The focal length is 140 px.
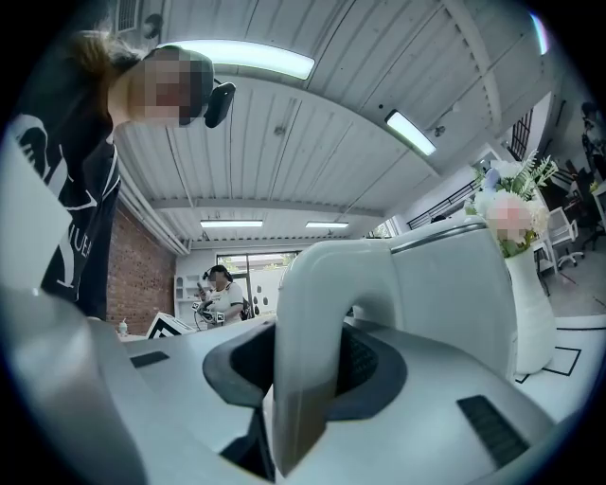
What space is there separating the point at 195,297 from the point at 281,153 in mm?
3832

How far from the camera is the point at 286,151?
5.992ft

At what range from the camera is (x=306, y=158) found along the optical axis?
2.01 meters

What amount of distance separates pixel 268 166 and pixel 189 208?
1641mm

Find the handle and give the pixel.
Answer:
(308,351)

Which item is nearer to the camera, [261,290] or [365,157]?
[365,157]

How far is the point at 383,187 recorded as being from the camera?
2910mm

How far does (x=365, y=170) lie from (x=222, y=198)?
2724 millimetres

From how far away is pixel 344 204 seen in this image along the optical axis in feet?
10.99

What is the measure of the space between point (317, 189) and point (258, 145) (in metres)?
1.42

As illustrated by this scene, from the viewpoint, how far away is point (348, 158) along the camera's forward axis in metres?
2.10

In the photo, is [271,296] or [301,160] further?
[271,296]

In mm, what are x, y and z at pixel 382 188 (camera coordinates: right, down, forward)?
(1761, -1268, 2951)

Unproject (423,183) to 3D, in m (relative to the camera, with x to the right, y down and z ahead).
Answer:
(2.943, -1.489, 2.810)

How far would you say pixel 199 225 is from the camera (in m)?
2.98

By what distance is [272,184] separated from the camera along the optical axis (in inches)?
93.43

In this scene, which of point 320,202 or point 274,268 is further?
point 274,268

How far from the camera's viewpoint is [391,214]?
383.4 cm
